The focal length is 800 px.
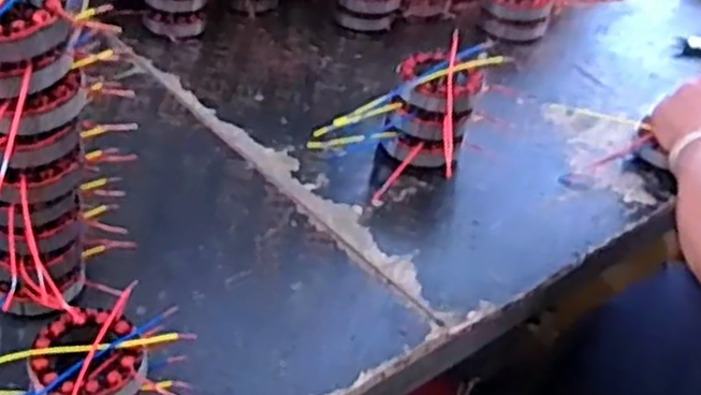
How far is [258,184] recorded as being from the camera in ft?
2.75

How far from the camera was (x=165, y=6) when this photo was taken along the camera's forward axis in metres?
1.01

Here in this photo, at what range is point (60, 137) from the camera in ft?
1.90

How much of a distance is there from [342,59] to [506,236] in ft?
1.18

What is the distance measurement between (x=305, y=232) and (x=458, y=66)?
0.795 feet

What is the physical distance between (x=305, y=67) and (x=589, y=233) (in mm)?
400

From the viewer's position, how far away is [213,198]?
814 millimetres

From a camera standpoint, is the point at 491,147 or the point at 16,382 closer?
the point at 16,382

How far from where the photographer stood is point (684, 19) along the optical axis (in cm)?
123.3

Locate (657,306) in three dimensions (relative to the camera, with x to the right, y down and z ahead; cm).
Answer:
(24.9, 9.3, 74.9)

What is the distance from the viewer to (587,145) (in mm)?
975

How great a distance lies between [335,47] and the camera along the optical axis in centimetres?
109.8

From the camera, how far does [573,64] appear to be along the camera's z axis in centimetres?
113.0

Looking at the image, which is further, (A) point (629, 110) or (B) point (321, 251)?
(A) point (629, 110)

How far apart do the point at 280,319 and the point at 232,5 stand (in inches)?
22.86

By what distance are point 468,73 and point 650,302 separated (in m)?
0.29

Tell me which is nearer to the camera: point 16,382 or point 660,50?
point 16,382

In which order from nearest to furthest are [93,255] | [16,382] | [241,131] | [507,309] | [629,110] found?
[16,382] < [93,255] < [507,309] < [241,131] < [629,110]

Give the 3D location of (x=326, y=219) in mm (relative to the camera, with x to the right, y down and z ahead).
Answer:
(-27, 22, 813)

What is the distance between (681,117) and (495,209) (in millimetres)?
213

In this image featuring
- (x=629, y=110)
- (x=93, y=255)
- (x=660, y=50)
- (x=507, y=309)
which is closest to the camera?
(x=93, y=255)

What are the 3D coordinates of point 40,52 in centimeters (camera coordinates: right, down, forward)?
(-21.0, -10.0, 51.6)

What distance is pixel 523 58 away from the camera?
44.53 inches
